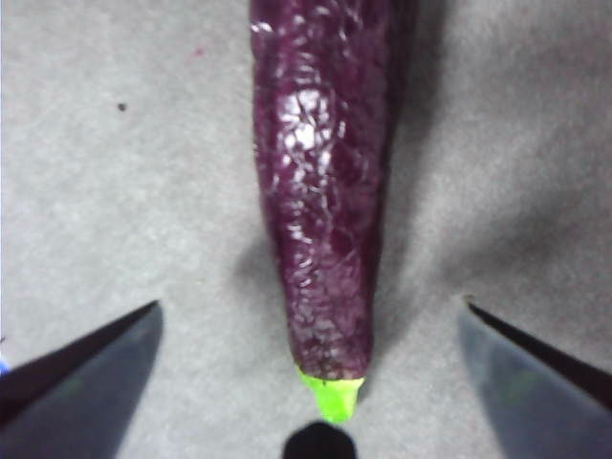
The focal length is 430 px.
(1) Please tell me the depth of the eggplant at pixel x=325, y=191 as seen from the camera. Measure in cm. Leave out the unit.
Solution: 10.7
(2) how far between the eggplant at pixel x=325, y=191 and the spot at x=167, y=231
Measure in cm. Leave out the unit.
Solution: 7.3
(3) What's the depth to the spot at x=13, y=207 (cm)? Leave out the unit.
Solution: 16.3
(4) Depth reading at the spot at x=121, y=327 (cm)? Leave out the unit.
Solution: 10.7
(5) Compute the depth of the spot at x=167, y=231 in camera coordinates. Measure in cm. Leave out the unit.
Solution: 15.4
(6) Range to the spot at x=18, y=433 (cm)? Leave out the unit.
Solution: 7.3
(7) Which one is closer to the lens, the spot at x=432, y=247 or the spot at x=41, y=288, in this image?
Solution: spot at x=432, y=247
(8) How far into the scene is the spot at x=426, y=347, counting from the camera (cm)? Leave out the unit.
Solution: 14.5
